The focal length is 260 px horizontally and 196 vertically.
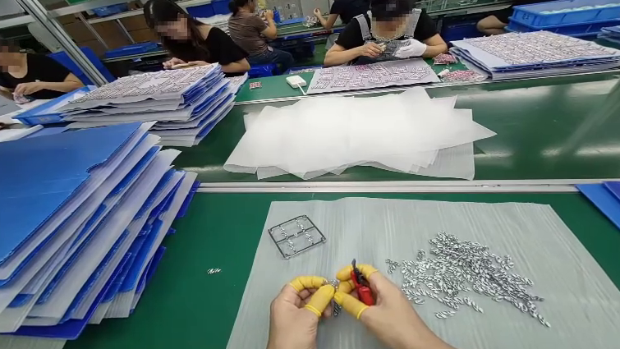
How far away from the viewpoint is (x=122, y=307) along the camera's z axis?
0.402 meters

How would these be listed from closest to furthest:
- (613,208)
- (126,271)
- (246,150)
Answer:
(126,271) < (613,208) < (246,150)

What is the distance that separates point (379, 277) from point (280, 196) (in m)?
0.317

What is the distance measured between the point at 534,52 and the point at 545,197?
895 mm

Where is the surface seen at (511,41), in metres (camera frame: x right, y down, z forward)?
(0.854, -0.754, 1.090)

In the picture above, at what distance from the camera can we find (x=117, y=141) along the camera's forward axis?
432mm

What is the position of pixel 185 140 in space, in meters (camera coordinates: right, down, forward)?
(-0.436, -0.158, 0.861)

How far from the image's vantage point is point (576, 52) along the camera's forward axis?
906 mm

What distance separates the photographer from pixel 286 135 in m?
0.751

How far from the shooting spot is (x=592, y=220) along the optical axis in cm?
46.1

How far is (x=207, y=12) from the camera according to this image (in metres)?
4.338

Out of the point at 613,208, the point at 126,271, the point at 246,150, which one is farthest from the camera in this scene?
the point at 246,150

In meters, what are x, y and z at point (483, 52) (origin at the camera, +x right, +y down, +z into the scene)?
(0.693, -0.652, 1.026)

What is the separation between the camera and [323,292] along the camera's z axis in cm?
32.2

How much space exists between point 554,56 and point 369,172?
3.105ft

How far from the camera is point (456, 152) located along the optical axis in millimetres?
637

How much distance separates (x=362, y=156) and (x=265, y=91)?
2.662ft

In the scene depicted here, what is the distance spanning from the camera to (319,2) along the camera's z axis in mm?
4107

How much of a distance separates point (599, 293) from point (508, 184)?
252 mm

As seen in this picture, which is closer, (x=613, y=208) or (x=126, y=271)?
(x=126, y=271)

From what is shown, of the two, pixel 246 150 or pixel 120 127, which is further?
pixel 246 150

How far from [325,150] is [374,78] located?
62.6 centimetres
